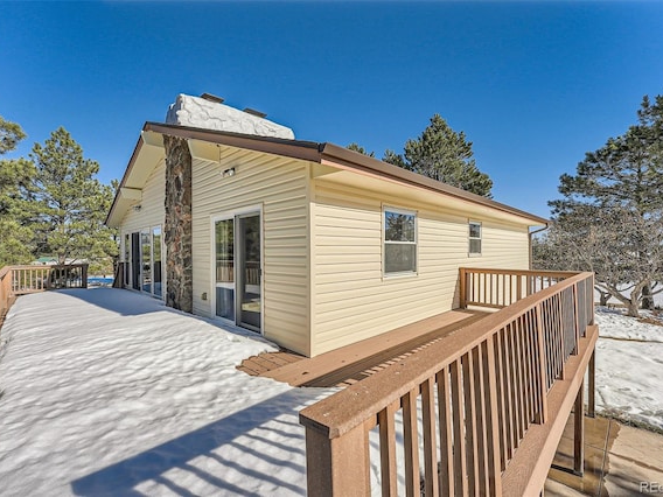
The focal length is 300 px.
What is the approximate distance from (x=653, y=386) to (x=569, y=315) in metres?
2.84

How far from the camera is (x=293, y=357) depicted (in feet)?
13.2

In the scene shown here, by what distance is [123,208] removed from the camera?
10.5 m

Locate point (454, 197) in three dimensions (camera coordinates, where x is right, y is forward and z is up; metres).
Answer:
(2.33, 5.56, 0.96)

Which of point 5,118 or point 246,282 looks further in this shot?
point 5,118

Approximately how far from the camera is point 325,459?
0.72m

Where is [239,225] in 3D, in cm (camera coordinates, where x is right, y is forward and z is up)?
(-158, 525, 40)

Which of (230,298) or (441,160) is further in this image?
(441,160)

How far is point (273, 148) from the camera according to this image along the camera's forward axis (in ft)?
12.6

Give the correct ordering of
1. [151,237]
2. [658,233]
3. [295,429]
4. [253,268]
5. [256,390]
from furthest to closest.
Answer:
1. [658,233]
2. [151,237]
3. [253,268]
4. [256,390]
5. [295,429]

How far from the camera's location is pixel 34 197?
47.5ft

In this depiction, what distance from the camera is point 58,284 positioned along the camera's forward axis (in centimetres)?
1075

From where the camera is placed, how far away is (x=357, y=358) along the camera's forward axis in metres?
3.95

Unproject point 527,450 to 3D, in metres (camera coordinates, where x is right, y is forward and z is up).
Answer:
(1.19, 1.78, -1.23)

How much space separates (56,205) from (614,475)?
67.3 feet

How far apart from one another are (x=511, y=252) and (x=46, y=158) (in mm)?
20278

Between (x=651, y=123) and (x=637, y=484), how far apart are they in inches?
569

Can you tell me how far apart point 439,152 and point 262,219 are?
42.8 feet

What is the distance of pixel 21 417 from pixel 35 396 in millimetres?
412

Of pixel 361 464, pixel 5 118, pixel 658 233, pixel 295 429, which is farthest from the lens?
pixel 5 118

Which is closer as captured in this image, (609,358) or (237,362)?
(237,362)

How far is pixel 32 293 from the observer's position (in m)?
9.63

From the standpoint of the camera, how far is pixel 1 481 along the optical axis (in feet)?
6.14
